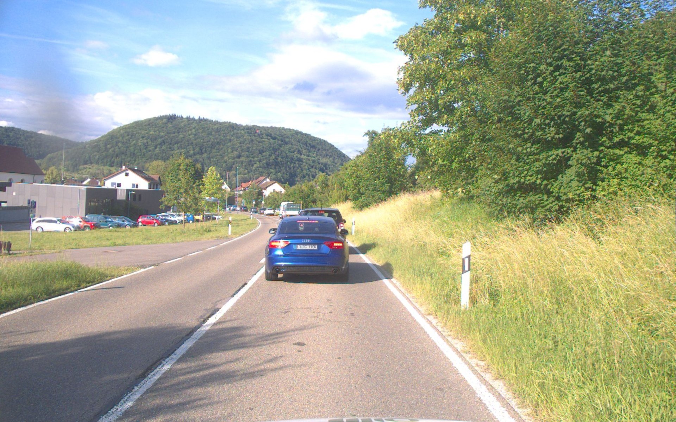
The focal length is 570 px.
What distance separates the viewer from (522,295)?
27.9ft

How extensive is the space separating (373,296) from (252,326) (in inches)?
132

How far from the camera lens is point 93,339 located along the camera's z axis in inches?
261

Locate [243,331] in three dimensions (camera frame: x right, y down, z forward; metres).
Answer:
(-1.29, 1.52, 7.32)

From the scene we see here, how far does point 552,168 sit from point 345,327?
11068mm

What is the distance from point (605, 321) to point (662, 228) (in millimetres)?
3932

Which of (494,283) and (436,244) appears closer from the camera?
(494,283)

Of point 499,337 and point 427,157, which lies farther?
point 427,157

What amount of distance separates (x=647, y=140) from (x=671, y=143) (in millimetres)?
595

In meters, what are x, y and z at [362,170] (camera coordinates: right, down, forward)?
(2.18, -3.95, 64.10)

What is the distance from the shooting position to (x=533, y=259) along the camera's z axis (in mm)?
9779

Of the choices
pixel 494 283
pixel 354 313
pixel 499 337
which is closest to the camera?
pixel 499 337

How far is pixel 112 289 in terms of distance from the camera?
35.0ft

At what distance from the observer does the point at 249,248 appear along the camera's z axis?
74.8ft

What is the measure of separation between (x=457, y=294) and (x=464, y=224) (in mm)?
11629

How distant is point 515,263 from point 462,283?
3.37 ft

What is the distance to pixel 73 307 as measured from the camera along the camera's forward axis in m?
8.59

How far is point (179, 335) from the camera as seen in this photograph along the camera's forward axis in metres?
6.83

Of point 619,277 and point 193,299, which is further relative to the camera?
point 193,299

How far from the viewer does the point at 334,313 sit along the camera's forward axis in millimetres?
8684

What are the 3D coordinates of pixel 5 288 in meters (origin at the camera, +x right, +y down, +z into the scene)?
(-5.66, 1.30, 9.52)

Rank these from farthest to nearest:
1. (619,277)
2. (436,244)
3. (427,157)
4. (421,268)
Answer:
1. (427,157)
2. (436,244)
3. (421,268)
4. (619,277)

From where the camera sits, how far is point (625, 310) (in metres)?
6.92
